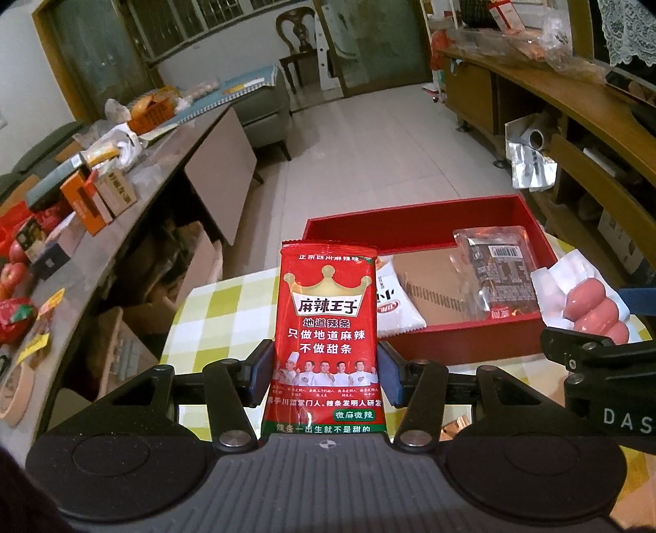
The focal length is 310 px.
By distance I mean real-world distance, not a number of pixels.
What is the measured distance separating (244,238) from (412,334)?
2.901 feet

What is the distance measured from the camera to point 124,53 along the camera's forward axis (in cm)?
153.2

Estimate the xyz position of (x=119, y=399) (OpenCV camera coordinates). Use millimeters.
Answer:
(-60, 35, 68)

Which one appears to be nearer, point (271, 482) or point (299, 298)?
point (271, 482)

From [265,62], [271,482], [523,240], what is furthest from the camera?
[265,62]

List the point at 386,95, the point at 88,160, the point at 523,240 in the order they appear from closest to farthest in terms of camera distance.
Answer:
the point at 523,240, the point at 88,160, the point at 386,95

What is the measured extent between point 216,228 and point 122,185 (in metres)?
0.32

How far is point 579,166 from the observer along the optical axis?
398 millimetres

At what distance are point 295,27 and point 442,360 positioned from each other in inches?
139.12

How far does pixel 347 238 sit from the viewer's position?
0.41 m

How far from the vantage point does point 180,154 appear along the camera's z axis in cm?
67.0

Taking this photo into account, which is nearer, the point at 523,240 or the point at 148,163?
the point at 523,240

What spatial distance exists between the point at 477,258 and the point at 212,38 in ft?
12.12

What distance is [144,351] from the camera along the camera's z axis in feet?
1.66

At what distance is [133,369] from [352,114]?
175.7 centimetres

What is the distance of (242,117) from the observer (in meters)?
1.15

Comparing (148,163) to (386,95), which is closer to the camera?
(148,163)

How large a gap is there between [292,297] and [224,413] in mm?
93

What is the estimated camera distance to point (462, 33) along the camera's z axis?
2.605ft

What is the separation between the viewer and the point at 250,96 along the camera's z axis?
109.6cm

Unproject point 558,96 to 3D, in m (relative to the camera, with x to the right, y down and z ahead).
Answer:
(0.456, -0.356, 0.392)

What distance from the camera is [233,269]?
3.055 feet

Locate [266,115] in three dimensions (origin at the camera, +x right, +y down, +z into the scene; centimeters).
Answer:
(-26.2, -70.3, 117.8)
